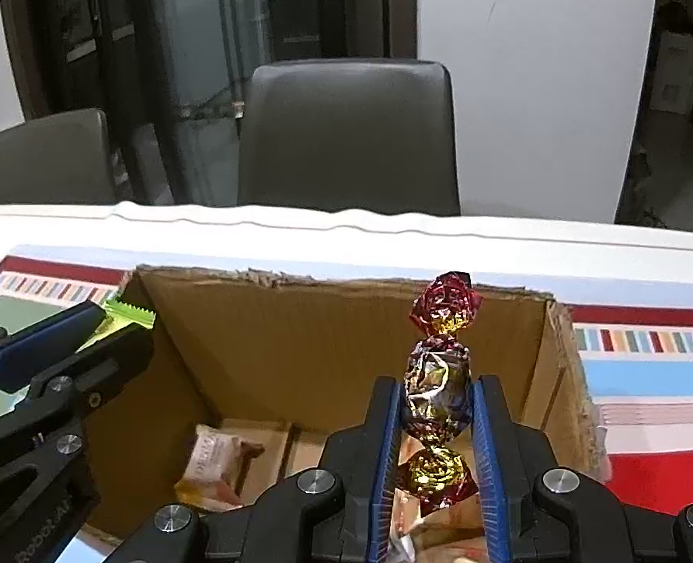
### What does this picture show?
A robot gripper holds a shiny wrapped candy over a cardboard box on a table, with another gripper at the left and dark chairs behind.

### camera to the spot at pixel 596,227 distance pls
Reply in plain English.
The distance between the lens and the spot at pixel 596,227 is 49.6 centimetres.

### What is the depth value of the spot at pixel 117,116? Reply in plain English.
Looking through the camera, the spot at pixel 117,116 is about 161.0 centimetres away.

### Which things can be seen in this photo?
There are robot grippers, wrapped candies or snacks, a cardboard box, a table with a striped covering, and dark chairs.

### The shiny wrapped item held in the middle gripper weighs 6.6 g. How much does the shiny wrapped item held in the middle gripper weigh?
It weighs 6.6 g.

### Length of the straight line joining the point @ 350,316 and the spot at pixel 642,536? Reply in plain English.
The direct distance between the point @ 350,316 and the spot at pixel 642,536 works out to 18.9 centimetres.

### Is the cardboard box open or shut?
The cardboard box is open at the top.

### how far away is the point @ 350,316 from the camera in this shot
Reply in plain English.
The range from the camera to the point @ 350,316 is 24.1 centimetres.

